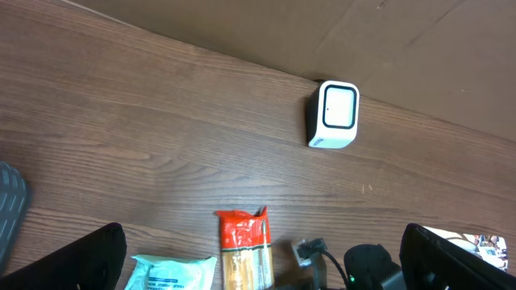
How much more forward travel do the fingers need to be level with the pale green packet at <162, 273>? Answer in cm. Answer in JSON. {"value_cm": 20.4}
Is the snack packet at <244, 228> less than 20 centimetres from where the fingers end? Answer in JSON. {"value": false}
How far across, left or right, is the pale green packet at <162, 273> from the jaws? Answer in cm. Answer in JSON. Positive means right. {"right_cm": -15.1}
